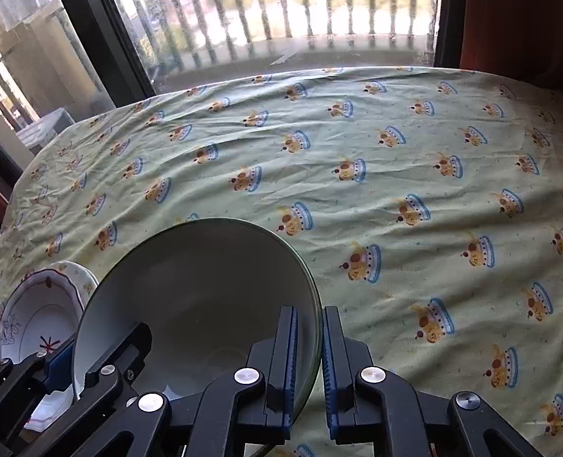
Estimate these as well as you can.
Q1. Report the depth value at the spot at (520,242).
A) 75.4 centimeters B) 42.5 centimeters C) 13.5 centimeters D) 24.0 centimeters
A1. D

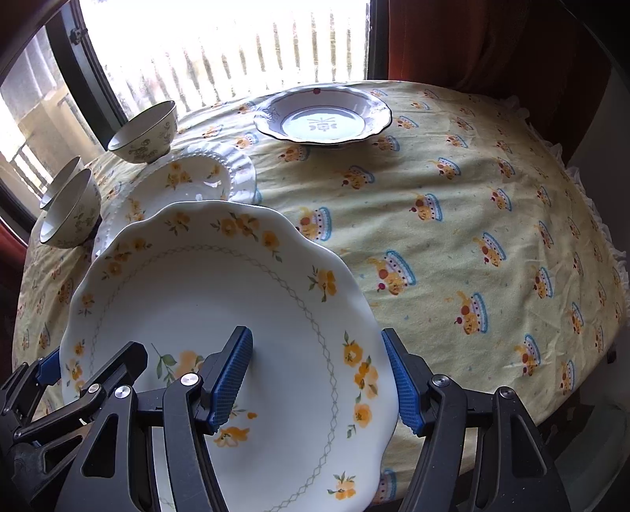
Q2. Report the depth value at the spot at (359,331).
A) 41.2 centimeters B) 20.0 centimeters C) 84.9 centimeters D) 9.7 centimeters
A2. D

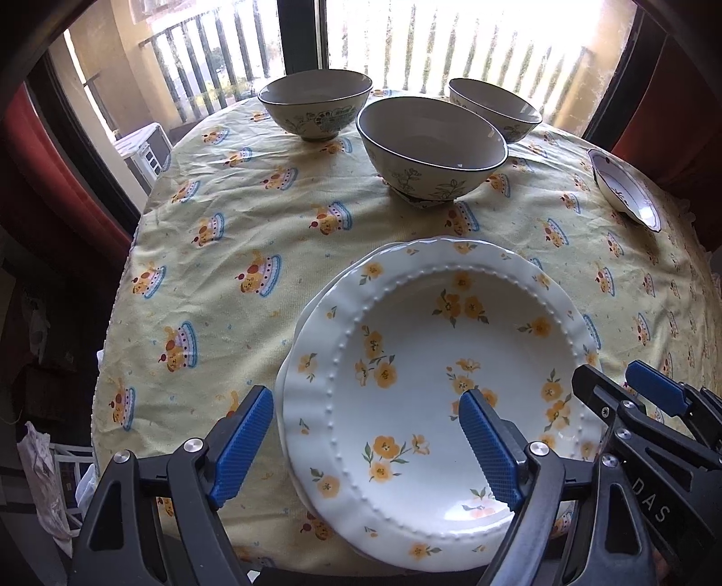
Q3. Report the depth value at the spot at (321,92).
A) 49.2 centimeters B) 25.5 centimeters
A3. B

